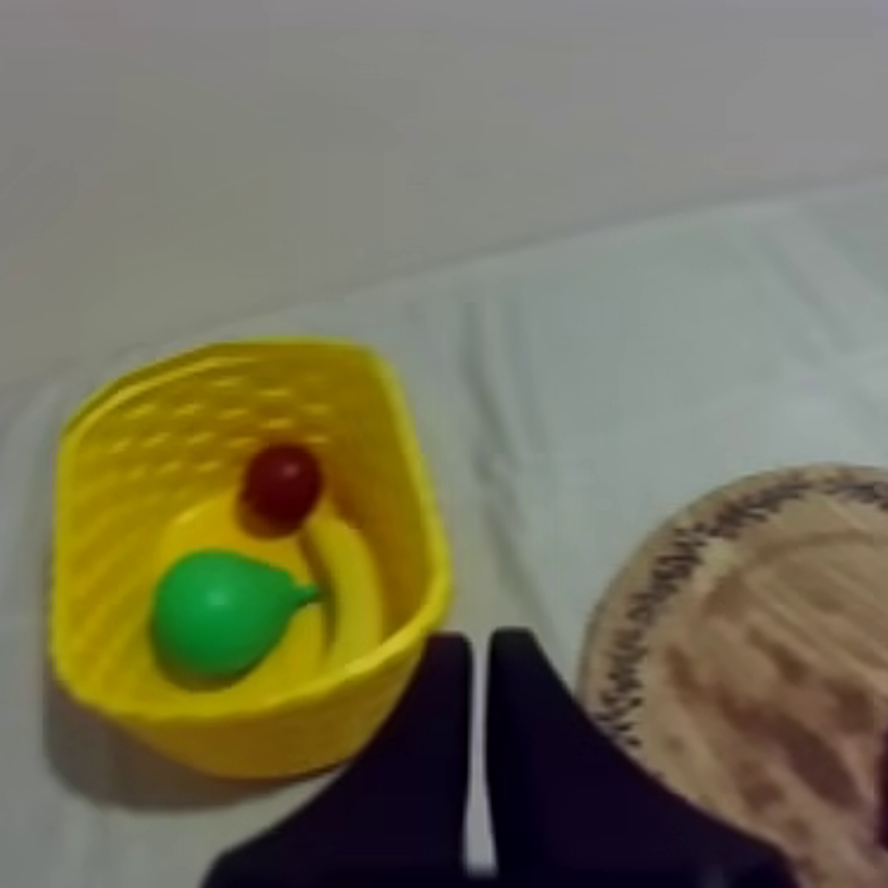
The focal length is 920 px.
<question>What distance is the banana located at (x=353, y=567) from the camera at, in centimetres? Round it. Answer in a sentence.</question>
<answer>The range from the camera to the banana located at (x=353, y=567) is 51cm.</answer>
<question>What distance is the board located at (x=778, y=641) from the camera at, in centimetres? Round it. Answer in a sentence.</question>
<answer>The range from the camera to the board located at (x=778, y=641) is 48cm.</answer>
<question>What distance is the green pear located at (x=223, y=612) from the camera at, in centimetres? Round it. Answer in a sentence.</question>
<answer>The range from the camera to the green pear located at (x=223, y=612) is 45cm.</answer>
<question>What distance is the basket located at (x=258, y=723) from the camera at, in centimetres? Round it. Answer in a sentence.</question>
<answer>The range from the camera to the basket located at (x=258, y=723) is 38cm.</answer>
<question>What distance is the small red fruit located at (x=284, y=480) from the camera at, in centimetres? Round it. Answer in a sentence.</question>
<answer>The range from the camera to the small red fruit located at (x=284, y=480) is 53cm.</answer>
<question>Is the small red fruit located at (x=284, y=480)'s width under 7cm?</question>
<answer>yes</answer>
